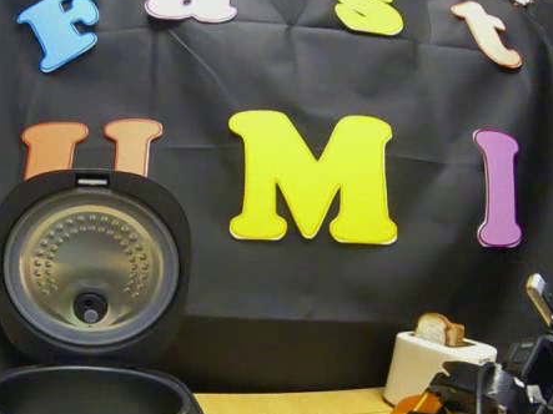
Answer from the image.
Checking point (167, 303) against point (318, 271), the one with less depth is point (167, 303).
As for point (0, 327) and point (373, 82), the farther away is point (373, 82).
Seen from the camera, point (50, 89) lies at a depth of 81.2 centimeters.
